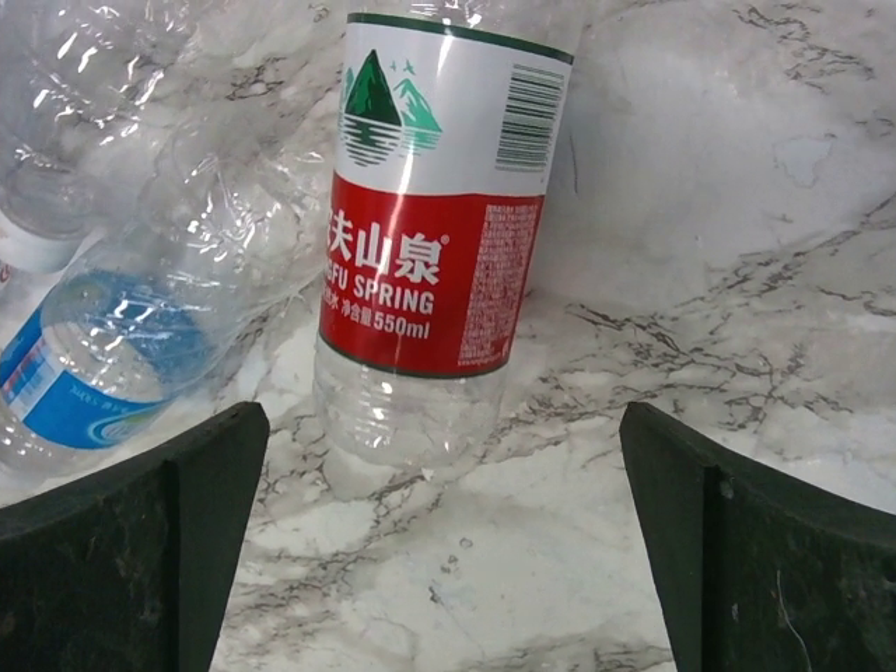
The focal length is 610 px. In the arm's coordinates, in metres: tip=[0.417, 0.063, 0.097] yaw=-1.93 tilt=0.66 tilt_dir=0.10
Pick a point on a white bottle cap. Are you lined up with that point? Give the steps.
White bottle cap: pixel (41, 255)
Going straight down, the gripper lands at: (479, 372)
Error right in the image ~ -0.180 m
Error up in the image ~ 0.025 m
Image right, in the arm's axes = (cos(yaw), sin(yaw)) = (cos(-1.93), sin(-1.93)) = (-0.352, -0.936)
Image up, in the arm's axes = (-sin(yaw), cos(yaw)) = (0.936, -0.352)
Move = error right * image right + error up * image up = -0.180 * (-0.352, -0.936) + 0.025 * (0.936, -0.352) = (0.087, 0.160) m
New position = tip + move = (0.417, 0.063) + (0.087, 0.160) = (0.504, 0.223) m
Distance to move = sqrt(0.087**2 + 0.160**2) = 0.182 m
Lined up (within 0.02 m)? 0.182 >= 0.02, so no
